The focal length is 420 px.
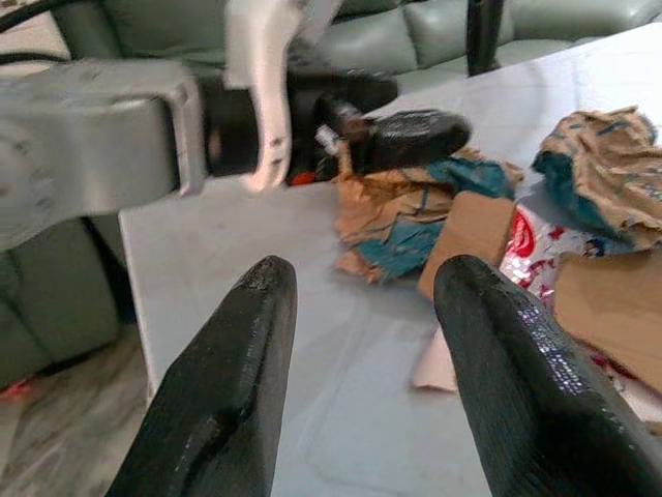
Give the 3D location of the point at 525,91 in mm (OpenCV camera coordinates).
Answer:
(208, -165, 443)

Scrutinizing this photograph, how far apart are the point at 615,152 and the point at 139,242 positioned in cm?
31.5

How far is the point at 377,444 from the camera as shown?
15.9 centimetres

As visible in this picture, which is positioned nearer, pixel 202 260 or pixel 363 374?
pixel 363 374

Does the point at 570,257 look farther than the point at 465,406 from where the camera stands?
Yes

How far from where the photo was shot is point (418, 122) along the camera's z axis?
0.657 ft

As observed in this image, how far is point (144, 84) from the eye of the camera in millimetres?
162

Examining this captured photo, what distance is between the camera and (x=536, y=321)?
0.07 m

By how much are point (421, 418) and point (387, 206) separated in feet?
0.45

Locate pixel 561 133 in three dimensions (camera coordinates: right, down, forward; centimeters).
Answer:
(14.8, -7.3, 26.8)

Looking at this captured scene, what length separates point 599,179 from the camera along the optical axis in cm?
23.5

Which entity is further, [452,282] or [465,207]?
[465,207]

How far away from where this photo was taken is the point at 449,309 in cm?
9.6

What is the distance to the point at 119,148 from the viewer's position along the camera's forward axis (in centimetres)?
15.8

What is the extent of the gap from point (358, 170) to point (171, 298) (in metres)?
0.13

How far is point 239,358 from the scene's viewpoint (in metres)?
0.06

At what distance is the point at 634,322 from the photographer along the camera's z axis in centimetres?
17.8

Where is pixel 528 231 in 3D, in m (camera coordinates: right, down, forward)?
(0.108, -0.008, 0.228)

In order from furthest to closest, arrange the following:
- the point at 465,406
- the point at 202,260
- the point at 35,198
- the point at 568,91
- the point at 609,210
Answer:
the point at 568,91 > the point at 202,260 > the point at 609,210 > the point at 35,198 > the point at 465,406

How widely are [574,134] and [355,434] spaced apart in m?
0.23

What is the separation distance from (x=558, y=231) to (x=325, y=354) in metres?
0.14

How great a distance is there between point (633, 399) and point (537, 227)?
3.95 inches

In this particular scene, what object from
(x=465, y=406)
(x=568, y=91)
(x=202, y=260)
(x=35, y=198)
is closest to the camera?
(x=465, y=406)
